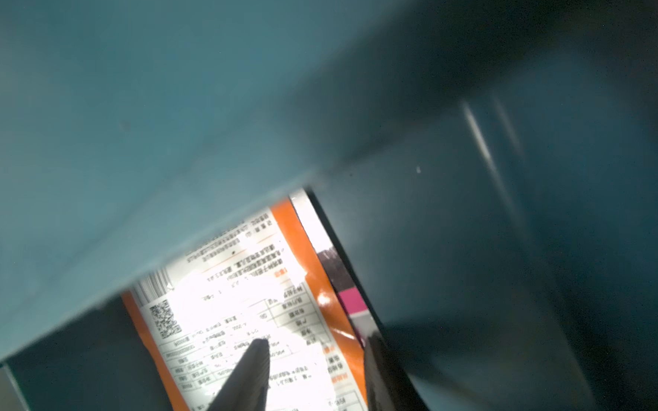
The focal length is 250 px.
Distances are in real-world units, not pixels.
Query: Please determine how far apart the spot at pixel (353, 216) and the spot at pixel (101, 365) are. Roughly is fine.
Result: 134 mm
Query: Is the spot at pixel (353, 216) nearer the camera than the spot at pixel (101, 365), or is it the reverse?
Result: The spot at pixel (353, 216)
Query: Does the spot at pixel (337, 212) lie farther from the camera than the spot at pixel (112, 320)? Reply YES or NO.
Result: NO
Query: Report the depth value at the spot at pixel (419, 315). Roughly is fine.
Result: 89 mm
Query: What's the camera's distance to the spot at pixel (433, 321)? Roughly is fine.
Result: 89 mm
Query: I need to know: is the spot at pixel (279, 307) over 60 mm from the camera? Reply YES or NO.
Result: YES
